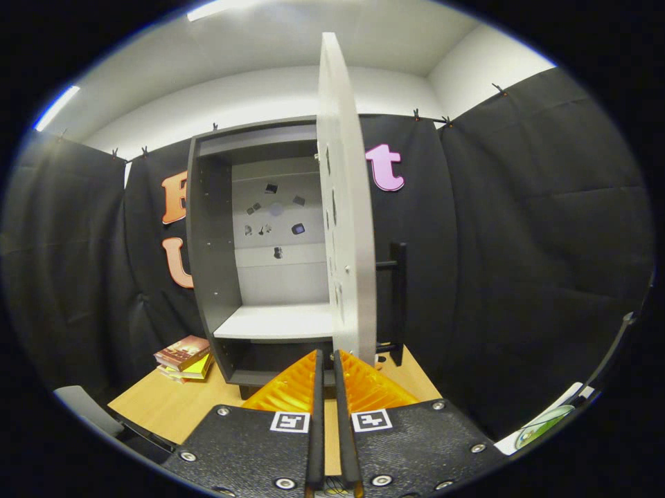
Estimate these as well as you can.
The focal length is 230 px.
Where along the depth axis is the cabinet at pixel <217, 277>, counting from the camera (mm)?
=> 620 mm.
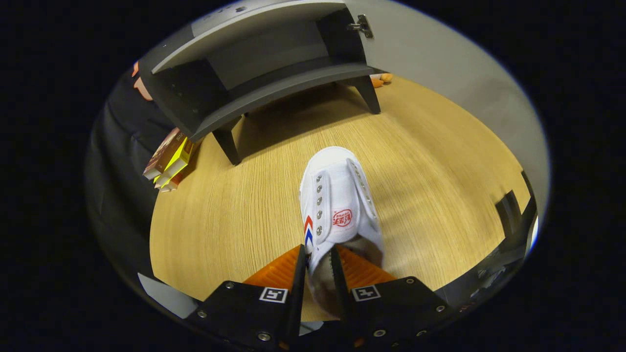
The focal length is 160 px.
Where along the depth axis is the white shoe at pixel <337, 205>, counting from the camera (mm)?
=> 146 mm.
